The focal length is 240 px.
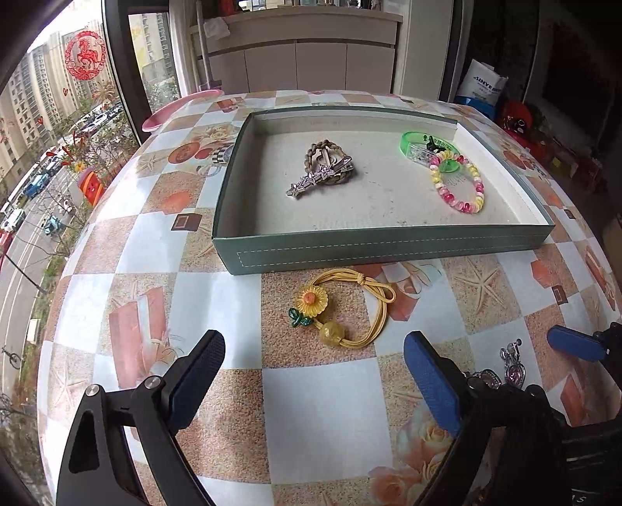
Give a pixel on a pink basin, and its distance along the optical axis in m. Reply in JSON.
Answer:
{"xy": [159, 116], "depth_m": 0.799}

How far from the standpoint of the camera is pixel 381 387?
11.3 cm

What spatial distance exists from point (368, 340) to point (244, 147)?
0.206m

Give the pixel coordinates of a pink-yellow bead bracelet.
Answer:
[459, 183]

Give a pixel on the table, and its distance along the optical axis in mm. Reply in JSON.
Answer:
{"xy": [323, 420], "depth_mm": 104}

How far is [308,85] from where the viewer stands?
1.131 meters

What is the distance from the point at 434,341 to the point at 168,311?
169 millimetres

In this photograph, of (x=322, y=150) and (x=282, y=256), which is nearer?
(x=282, y=256)

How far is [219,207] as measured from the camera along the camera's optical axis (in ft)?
0.458

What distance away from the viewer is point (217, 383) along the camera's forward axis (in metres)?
0.114

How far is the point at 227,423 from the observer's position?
0.332ft

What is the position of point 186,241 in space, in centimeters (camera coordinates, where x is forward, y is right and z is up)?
(16.7, -9.8, 1.9)

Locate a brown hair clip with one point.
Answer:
(325,166)

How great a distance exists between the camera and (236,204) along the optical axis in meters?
0.169

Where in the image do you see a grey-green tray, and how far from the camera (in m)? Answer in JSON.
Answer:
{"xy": [381, 243], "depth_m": 0.137}

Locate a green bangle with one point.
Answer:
[424, 146]

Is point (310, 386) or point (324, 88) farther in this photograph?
point (324, 88)

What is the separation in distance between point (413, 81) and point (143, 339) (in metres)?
1.571

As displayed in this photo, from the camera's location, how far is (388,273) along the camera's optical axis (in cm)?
15.3

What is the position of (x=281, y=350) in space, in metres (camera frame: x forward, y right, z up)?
(0.126, -0.018, -0.047)

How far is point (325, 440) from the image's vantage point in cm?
9.8

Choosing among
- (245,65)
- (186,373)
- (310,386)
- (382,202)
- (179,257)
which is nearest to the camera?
(186,373)

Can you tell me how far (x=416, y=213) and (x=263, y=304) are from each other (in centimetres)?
13.8
